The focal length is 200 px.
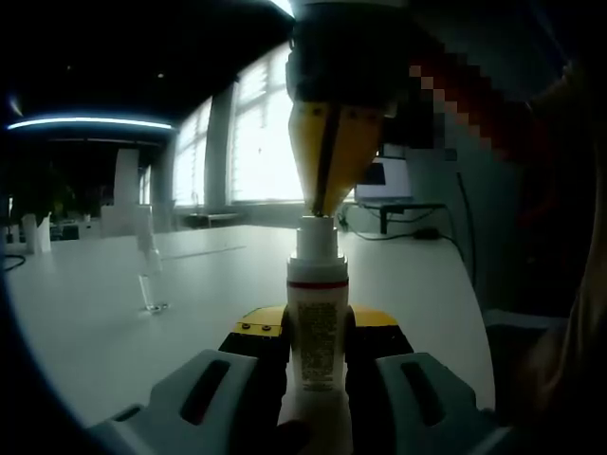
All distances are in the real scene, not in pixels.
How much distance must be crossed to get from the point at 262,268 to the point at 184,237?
0.574m

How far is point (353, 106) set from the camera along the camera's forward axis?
82 mm

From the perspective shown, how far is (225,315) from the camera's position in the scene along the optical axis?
0.189 m

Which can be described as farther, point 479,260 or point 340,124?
point 479,260

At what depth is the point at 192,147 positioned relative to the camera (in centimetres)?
288.2

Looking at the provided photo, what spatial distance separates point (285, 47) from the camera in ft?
5.578

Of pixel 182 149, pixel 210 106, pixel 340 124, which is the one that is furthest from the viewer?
pixel 182 149

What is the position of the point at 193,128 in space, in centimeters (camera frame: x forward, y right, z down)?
(289.3, -206.7, -164.9)

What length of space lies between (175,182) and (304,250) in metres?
4.191

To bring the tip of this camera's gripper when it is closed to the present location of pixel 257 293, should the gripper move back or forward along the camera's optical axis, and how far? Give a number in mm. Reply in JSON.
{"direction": "forward", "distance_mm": 131}

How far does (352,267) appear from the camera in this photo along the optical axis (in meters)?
0.362

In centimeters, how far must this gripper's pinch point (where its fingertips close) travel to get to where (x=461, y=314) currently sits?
17.0

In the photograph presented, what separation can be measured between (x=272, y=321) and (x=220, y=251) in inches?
19.51

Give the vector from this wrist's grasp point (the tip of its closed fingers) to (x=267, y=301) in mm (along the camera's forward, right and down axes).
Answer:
(105, -48, 49)

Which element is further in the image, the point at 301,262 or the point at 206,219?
the point at 206,219

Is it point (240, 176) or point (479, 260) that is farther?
point (240, 176)

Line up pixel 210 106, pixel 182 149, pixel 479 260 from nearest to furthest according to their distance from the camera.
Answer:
1. pixel 479 260
2. pixel 210 106
3. pixel 182 149

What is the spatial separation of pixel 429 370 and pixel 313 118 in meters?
0.112

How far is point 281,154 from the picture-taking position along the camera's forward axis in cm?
175.0

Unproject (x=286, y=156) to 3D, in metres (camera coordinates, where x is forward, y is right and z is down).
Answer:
(1.714, -0.195, -0.565)

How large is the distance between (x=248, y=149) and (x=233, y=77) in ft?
4.526

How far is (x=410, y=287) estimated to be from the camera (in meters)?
0.243

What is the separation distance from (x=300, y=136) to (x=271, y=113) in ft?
6.727

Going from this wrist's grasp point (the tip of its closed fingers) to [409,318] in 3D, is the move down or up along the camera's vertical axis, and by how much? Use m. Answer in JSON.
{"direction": "down", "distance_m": 0.047}

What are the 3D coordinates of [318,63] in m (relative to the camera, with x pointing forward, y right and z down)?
(0.081, 0.005, -0.081)

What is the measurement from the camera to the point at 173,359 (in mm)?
102

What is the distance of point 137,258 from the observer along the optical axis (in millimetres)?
162
